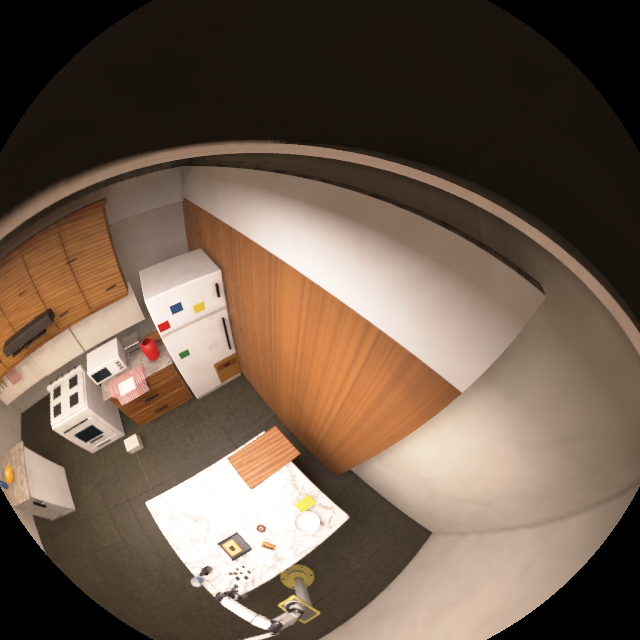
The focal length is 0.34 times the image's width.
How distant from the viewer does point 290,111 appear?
23.7cm

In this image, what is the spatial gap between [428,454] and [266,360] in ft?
5.140

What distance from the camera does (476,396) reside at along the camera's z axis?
0.784 m

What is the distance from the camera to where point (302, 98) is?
165 mm

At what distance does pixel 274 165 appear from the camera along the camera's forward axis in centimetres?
111.2

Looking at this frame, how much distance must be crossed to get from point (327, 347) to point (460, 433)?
2.984 feet

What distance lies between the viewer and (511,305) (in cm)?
42.6

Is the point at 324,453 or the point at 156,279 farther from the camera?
the point at 324,453

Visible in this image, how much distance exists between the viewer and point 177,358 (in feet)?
6.507

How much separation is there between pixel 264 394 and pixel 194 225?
229.8cm

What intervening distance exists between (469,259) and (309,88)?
54.6cm

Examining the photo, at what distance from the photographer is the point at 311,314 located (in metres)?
1.120

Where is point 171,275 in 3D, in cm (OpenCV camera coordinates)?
(-140.6, -42.1, 169.7)

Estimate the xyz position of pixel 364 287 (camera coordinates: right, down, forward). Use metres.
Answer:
(0.167, -0.122, 0.798)

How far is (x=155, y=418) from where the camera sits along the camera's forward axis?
2195 millimetres

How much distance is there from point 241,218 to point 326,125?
108.5cm

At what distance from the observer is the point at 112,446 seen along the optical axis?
1.646 metres

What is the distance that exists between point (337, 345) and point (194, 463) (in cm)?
245.9

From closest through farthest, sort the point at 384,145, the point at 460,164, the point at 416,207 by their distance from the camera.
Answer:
the point at 460,164 → the point at 384,145 → the point at 416,207

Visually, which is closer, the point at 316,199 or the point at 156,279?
the point at 316,199

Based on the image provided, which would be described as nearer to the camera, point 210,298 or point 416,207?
point 416,207

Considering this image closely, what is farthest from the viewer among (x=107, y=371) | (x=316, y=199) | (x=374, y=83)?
(x=107, y=371)

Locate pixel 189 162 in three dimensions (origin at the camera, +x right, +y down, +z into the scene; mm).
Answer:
(-1846, -2228, 2109)
